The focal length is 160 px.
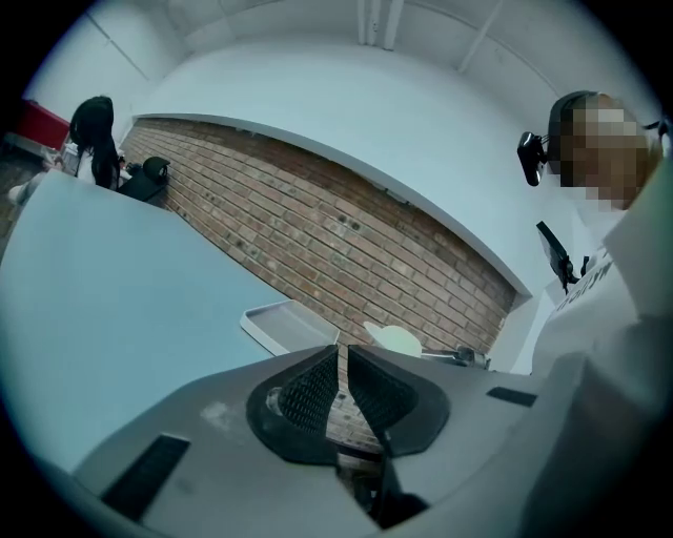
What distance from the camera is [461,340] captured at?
694 mm

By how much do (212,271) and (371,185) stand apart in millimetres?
780

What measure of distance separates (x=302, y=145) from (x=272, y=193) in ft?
0.960

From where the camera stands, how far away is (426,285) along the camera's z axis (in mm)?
709

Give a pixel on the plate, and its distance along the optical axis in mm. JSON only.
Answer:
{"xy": [400, 340], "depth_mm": 255}

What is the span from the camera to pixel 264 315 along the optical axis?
413mm

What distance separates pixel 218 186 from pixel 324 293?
884 mm

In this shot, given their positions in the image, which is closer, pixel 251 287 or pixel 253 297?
pixel 253 297

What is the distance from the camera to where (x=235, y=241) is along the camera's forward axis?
28.71 inches

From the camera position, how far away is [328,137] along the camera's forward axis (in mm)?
594

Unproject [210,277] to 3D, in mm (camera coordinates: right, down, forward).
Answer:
(-410, 28, 427)

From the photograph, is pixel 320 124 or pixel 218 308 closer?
pixel 218 308

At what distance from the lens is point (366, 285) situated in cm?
71.5

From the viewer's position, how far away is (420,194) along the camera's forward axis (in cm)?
58.5

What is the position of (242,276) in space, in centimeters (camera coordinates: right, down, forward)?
(-40.3, 3.2, 60.2)

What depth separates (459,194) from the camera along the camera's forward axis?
1.889ft

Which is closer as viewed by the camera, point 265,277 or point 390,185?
point 390,185

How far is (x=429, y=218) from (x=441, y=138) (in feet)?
1.417
